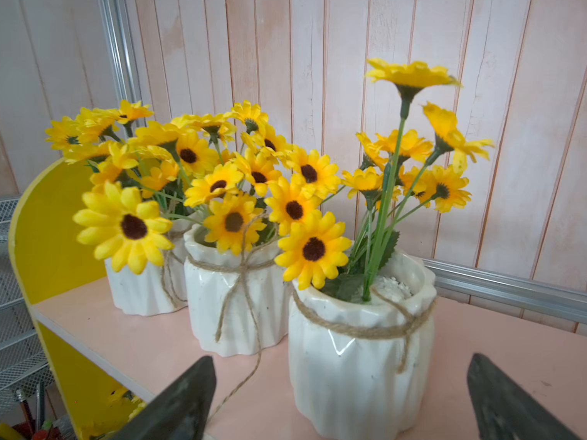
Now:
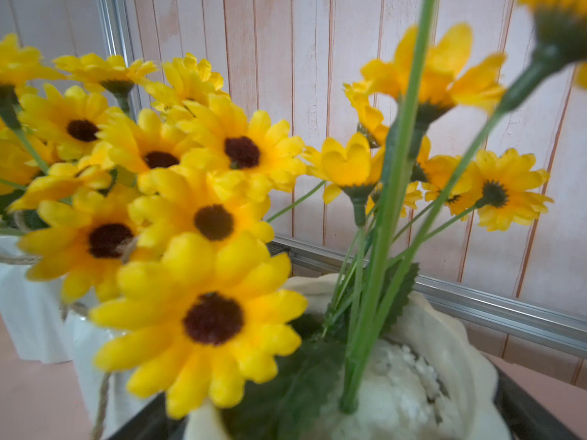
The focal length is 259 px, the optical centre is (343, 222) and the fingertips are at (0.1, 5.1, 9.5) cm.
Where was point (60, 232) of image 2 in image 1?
[217, 217]
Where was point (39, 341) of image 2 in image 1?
[142, 300]
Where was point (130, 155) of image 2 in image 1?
[246, 176]
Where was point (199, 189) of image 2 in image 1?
[287, 193]
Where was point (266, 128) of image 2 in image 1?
[317, 159]
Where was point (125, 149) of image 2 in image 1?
[243, 173]
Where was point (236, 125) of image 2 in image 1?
[303, 158]
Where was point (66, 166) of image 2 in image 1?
[199, 180]
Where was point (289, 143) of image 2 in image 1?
[330, 167]
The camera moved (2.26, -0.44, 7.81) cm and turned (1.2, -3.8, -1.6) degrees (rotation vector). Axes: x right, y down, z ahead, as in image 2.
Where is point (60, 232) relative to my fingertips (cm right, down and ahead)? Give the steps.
Match in image 1: (217, 217)
Lens distortion: small
With the camera's turn undone = (217, 217) rotated by (-1.2, 3.8, 1.6) degrees = (238, 219)
Parallax in x = 238 - 60 = 178 px
Pixels from centre = 238 - 343 = -105 px
Depth = (focal length * move right - pixels from centre * move ahead) / parallax = (259 * 2.26 - (-105) * 7.81) / 178 = (585.34 - (-820.05)) / 178 = 1405.39 / 178 = 7.9 cm
Right of the camera = (x - centre x) * depth / focal length = (60 - 343) * 7.9 / 259 = -8.6 cm
Down from the camera = (y - centre y) * depth / focal length = (232 - 222) * 7.9 / 259 = 0.3 cm
From the fingertips = (right, down, depth) - fingertips = (-8.6, 0.3, 7.9) - (0.1, 5.1, 9.5) = (-8.7, -4.8, -1.6) cm
Would the fingertips close on that exact spot? no
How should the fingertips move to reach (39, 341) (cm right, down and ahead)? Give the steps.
Match in image 1: (142, 300)
Lens distortion: small
With the camera's turn undone = (142, 300) rotated by (-1.2, 3.8, 1.6) degrees = (165, 297)
Parallax in x = 165 - 39 = 126 px
Pixels from centre = 165 - 343 = -178 px
Depth = (focal length * move right - pixels from centre * move ahead) / parallax = (259 * 2.26 - (-178) * 7.81) / 126 = (585.34 - (-1390.18)) / 126 = 1975.52 / 126 = 15.7 cm
Right of the camera ≈ -18.5 cm
Down from the camera ≈ 6.8 cm
From the fingertips = (right, down, depth) - fingertips = (-18.5, 6.8, 15.7) - (0.1, 5.1, 9.5) = (-18.6, 1.7, 6.2) cm
Would the fingertips close on that exact spot? no
